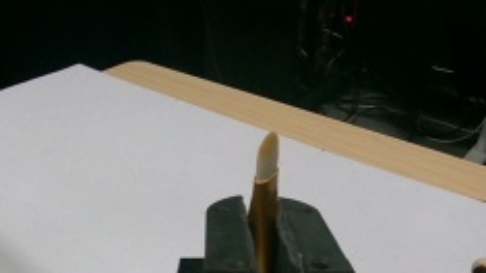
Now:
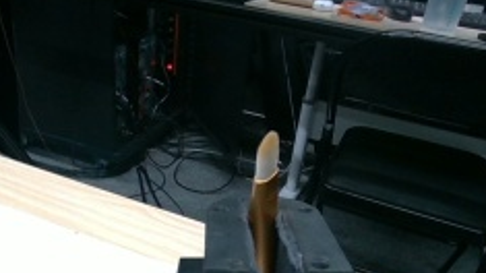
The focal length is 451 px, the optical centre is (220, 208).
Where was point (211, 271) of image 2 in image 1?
on the gripper
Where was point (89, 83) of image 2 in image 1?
[272, 36]
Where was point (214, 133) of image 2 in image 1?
[391, 89]
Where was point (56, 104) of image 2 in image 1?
[239, 57]
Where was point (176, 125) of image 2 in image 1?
[352, 80]
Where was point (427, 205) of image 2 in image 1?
out of view
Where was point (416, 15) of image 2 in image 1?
out of view
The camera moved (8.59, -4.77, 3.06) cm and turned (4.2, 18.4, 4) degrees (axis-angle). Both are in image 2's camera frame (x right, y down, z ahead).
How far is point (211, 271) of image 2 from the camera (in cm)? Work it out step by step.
Match in image 1: it moves with the camera, so can't triangulate
Depth by eye ≈ 7.7 cm
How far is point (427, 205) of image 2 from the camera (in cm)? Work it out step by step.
Match in image 1: out of view, so can't triangulate
Depth by eye ≈ 99.9 cm
